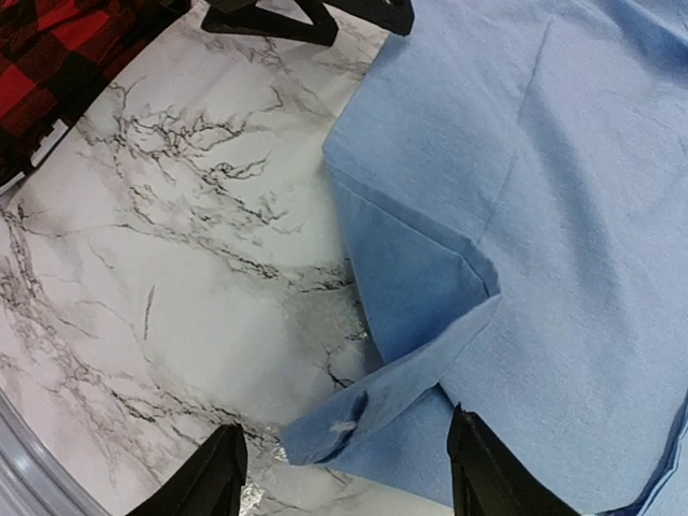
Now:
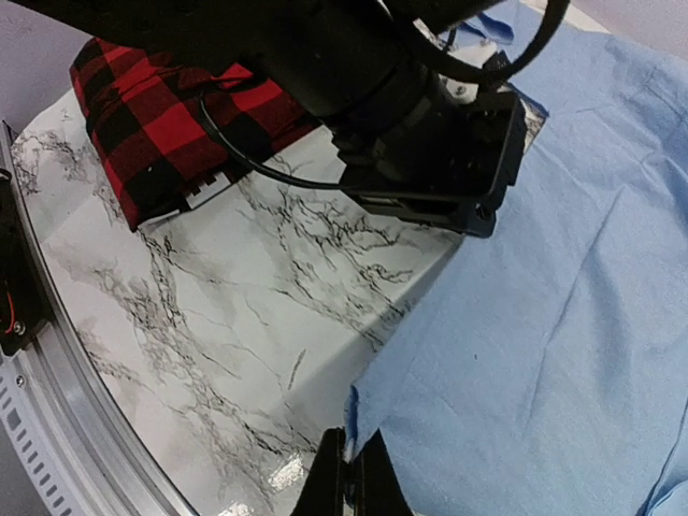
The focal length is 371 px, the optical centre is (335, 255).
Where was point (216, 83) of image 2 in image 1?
[44, 33]
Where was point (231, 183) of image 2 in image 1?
[69, 127]
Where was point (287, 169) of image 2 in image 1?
[122, 92]
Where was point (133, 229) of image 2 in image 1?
out of view
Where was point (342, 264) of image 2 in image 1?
[181, 175]
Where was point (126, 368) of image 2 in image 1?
[5, 355]
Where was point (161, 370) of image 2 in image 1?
[31, 348]
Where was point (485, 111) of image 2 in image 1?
moved
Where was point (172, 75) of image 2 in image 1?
[6, 43]
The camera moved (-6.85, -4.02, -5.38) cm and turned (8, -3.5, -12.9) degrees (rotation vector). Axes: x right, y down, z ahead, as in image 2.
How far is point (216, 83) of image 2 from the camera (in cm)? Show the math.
Match in image 1: (44, 33)
Lens distortion: too large to triangulate
Depth ≈ 27.1 cm
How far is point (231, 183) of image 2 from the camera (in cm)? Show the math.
Match in image 1: (69, 127)
Lens distortion: too large to triangulate
Depth ≈ 27.4 cm
